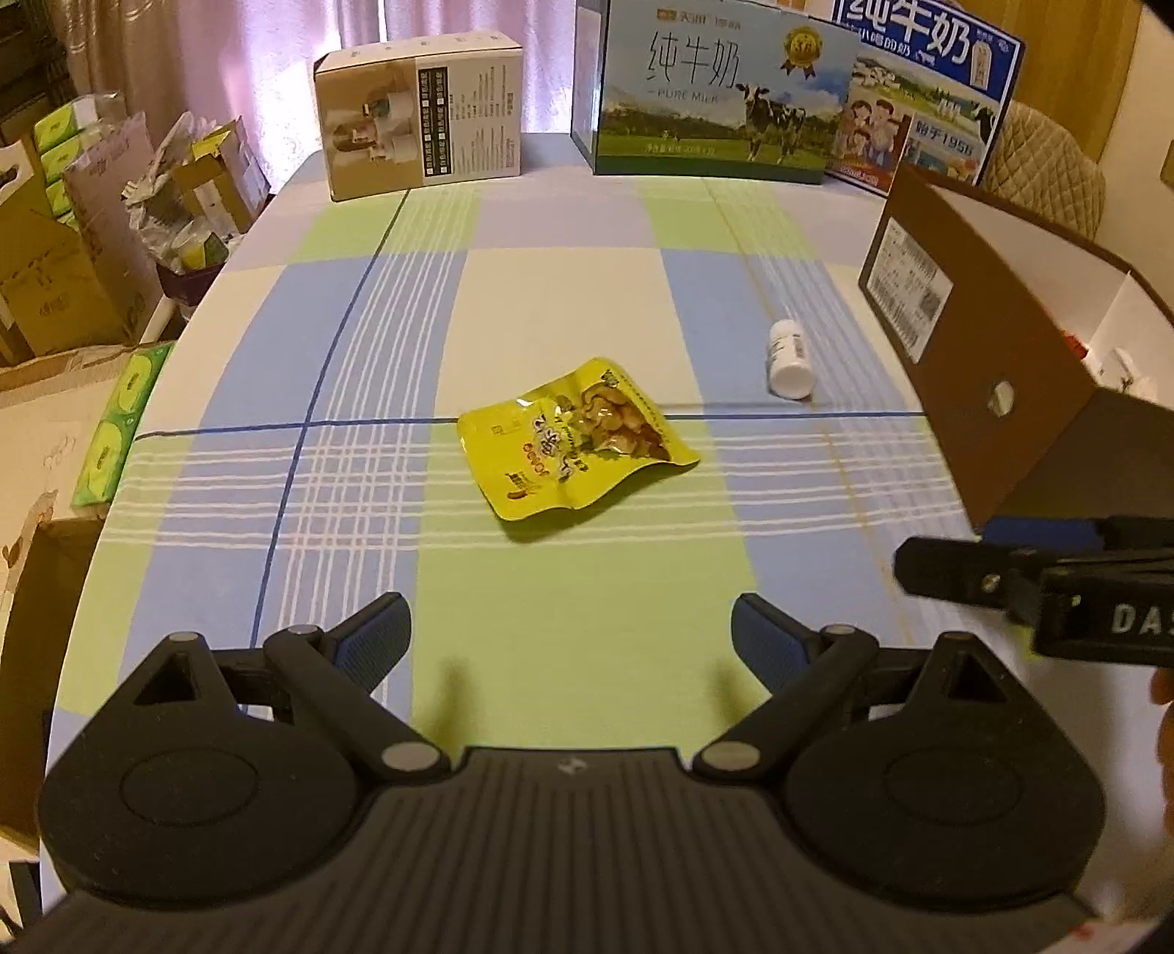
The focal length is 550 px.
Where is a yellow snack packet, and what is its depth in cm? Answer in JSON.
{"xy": [560, 445], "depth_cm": 26.0}
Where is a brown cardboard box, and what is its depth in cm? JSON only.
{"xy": [221, 183], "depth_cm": 71.5}
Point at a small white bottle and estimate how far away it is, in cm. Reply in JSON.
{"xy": [789, 359], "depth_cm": 28.8}
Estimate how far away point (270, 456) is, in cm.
25.9
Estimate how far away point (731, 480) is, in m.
0.27
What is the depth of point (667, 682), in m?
0.20
